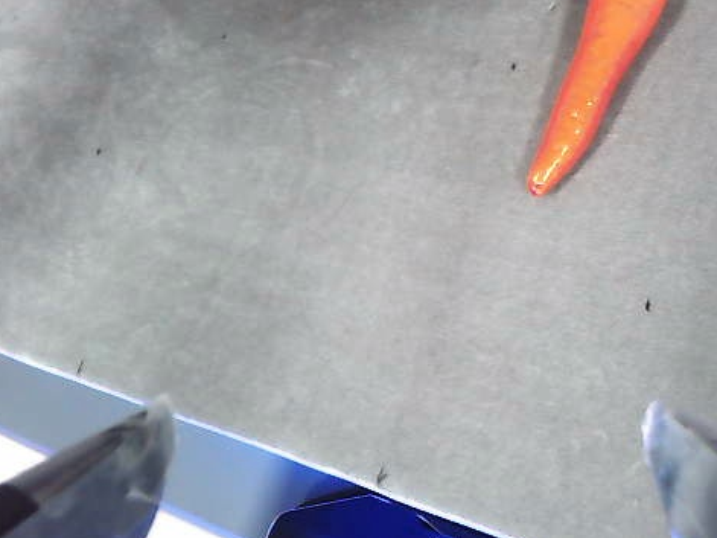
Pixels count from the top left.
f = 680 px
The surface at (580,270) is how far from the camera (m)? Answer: Roughly 0.353m.
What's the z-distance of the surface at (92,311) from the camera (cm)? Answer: Roughly 47.0cm.
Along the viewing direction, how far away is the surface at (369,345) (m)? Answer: Roughly 0.387m.
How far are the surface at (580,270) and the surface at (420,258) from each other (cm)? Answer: Roughly 9.0cm.
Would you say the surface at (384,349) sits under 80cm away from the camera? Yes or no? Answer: Yes.
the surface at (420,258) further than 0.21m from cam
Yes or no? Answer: Yes.
